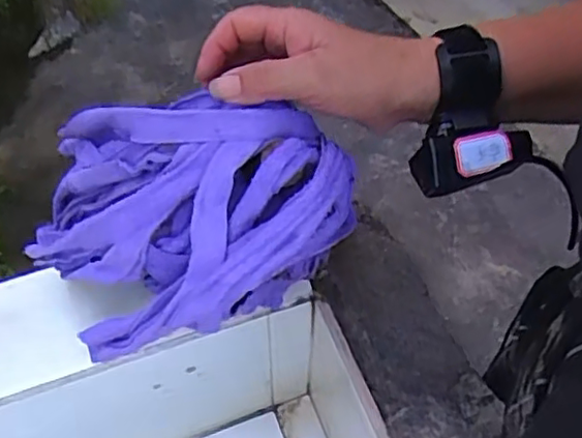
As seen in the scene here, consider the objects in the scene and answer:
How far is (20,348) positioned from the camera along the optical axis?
0.498 metres

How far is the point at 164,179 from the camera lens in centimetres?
39.1

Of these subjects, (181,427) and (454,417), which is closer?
(454,417)

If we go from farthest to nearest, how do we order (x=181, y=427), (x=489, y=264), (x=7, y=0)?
(x=7, y=0) → (x=489, y=264) → (x=181, y=427)

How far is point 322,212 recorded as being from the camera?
378 millimetres

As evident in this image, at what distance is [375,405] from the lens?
49.5cm

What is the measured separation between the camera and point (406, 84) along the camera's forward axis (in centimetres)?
37.8

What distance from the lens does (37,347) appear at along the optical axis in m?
0.495

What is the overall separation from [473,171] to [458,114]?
35 millimetres

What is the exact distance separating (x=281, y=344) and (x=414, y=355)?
0.122 metres

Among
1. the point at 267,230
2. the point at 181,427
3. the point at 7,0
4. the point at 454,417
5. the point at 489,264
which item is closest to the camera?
the point at 267,230

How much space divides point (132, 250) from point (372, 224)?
257 millimetres

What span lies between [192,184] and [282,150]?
0.059m

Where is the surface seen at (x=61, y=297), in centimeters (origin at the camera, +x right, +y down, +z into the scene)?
(-17.2, 5.9, 50.5)

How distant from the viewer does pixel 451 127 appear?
392 millimetres

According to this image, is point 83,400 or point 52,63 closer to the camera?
point 83,400

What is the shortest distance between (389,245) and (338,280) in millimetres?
59

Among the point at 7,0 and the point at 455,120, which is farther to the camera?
the point at 7,0

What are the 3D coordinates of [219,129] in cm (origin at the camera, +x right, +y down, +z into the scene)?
(-4.1, -5.1, 38.3)

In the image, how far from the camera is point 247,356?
0.582 metres

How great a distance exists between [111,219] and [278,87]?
0.134 metres

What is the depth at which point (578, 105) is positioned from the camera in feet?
1.317

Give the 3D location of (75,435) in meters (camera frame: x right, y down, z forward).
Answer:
(-0.188, 0.189, 0.588)
